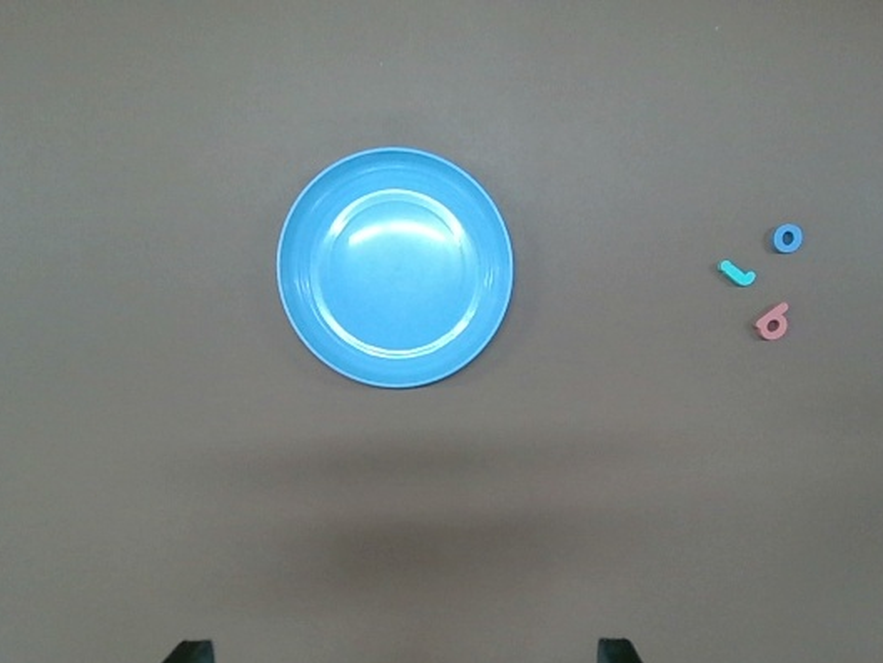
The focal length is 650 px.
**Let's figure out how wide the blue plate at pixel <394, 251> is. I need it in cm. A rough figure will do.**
20 cm

